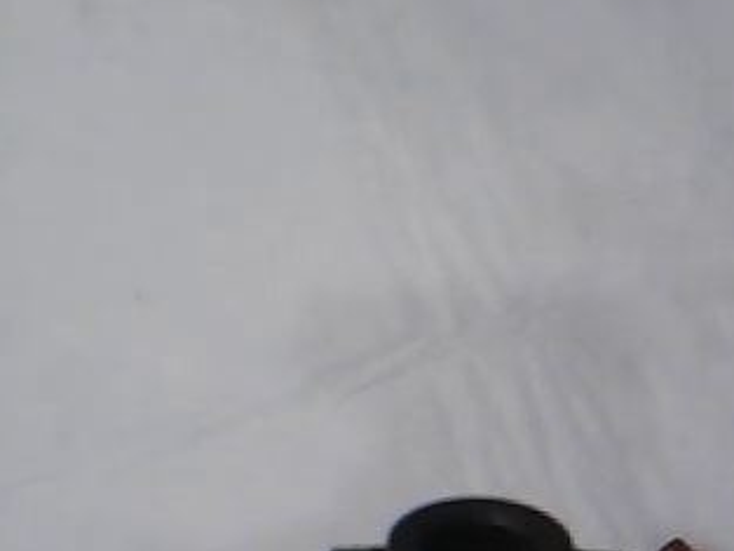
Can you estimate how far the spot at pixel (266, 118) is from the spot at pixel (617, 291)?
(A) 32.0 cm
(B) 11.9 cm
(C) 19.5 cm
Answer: B
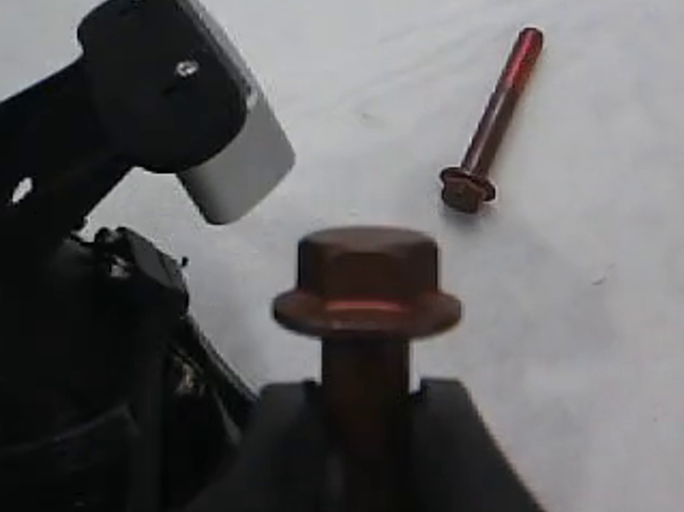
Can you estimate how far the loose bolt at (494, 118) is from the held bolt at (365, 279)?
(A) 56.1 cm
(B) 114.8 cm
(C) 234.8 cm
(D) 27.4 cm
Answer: D
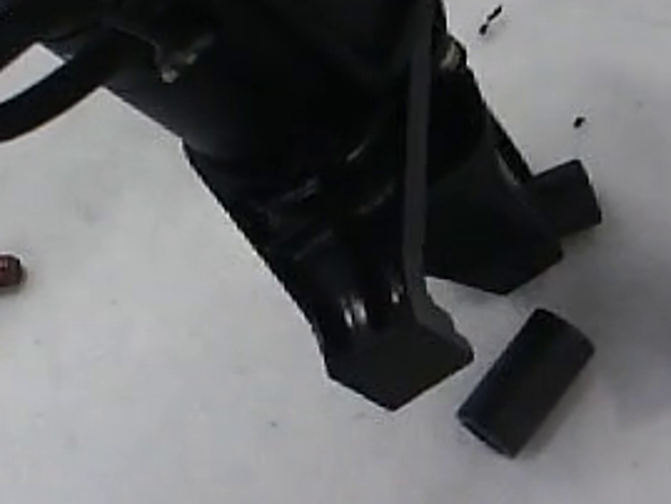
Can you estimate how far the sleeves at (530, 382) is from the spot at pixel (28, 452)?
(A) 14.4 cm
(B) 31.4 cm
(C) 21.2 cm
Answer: A
